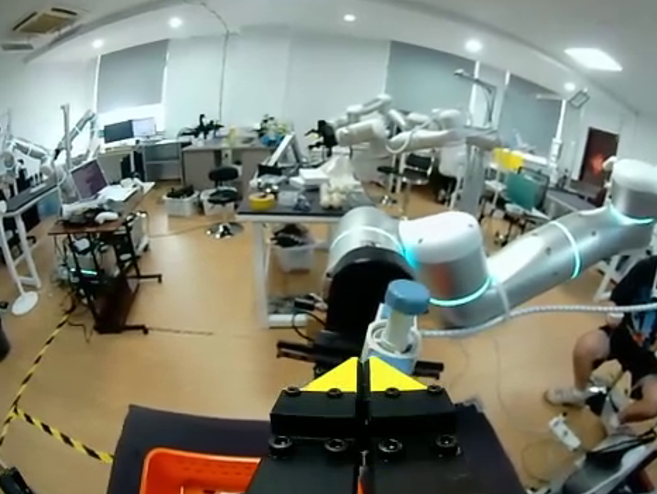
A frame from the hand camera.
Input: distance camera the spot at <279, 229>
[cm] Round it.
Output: 242 cm
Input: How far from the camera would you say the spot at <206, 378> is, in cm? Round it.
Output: 136 cm
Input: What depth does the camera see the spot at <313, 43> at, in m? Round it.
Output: 3.91 m
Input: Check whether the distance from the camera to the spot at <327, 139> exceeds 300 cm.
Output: No
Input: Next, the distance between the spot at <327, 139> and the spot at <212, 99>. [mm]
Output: 3766 mm
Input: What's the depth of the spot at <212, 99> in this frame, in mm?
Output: 4141 mm
